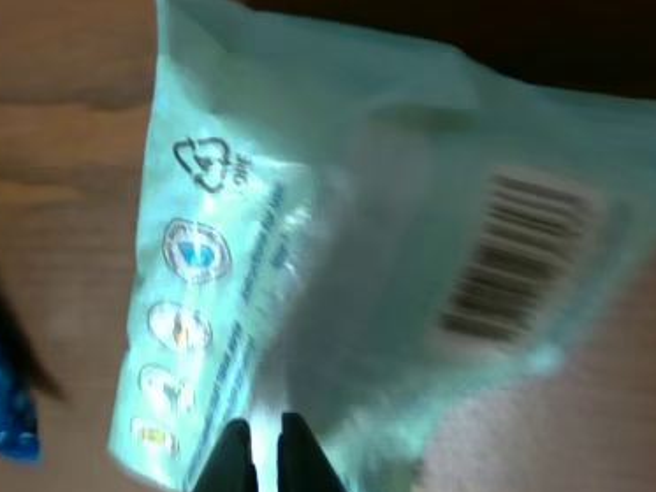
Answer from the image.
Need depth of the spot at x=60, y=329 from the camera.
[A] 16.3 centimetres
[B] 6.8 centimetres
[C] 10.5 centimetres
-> A
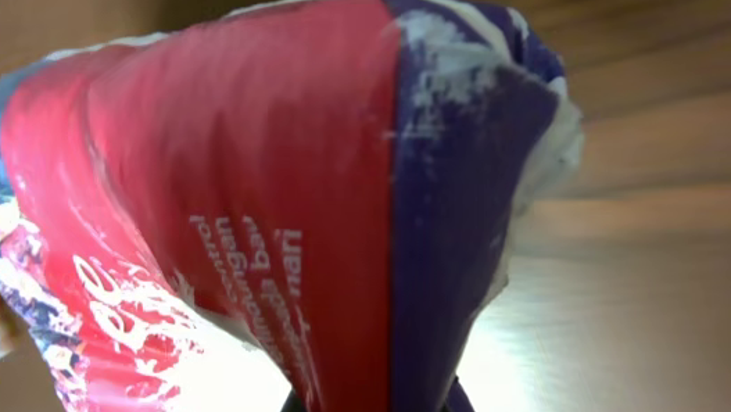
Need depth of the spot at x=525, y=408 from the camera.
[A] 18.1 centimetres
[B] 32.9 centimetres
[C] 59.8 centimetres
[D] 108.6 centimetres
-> A
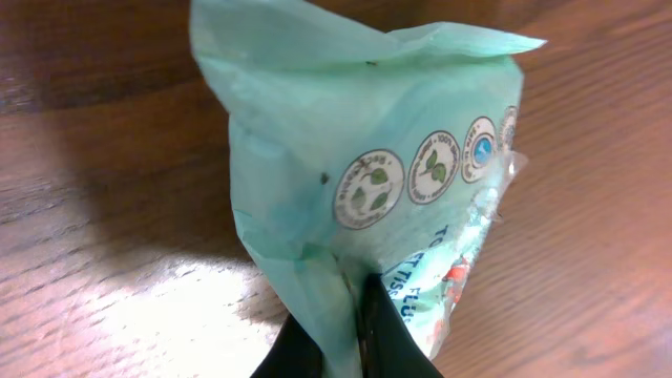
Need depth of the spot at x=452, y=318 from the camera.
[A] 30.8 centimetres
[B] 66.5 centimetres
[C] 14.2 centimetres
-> C
